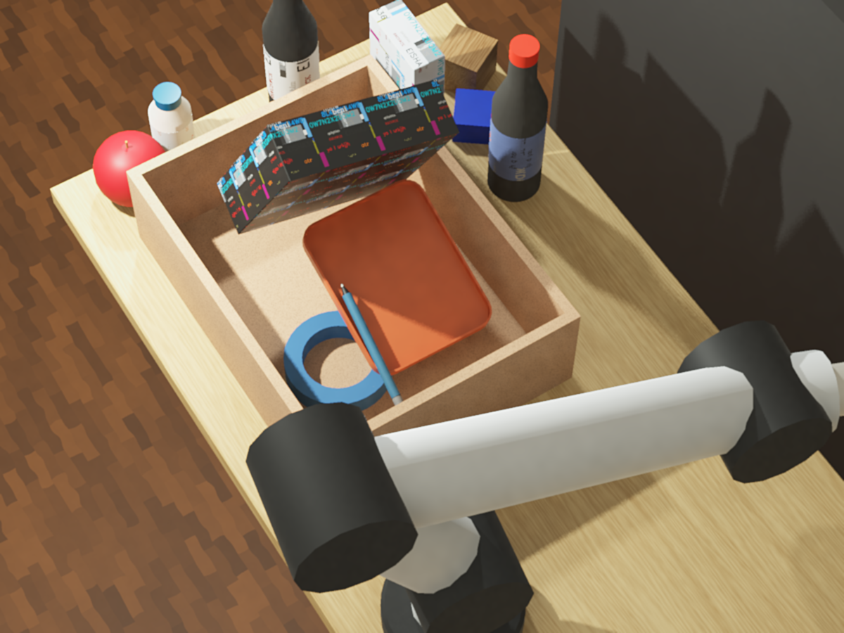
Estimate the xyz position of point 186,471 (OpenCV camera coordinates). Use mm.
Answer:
(-364, 240, 3005)

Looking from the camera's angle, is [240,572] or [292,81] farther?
[240,572]

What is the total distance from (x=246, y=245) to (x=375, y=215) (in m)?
0.169

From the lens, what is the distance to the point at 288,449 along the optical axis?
1556mm

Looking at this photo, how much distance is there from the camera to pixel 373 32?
209.6 centimetres

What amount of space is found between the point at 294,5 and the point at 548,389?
48.8cm

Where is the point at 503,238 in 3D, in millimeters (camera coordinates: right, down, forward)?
(83, -80, 1994)

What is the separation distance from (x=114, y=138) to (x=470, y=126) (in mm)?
396

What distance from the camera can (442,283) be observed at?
2027 millimetres

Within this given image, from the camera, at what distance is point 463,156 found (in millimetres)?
2194

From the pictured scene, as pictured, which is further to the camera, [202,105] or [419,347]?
[202,105]

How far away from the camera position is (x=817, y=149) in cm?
208.9

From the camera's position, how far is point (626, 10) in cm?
232.9

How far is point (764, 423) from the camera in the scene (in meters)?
1.793

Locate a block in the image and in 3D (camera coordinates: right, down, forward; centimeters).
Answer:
(468, 59), at (5.3, -29.1, 220.1)

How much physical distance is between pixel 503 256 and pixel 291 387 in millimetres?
258

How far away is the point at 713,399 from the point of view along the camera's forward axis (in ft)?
5.841

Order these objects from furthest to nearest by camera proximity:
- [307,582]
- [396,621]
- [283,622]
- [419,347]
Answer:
[283,622] > [419,347] > [396,621] > [307,582]
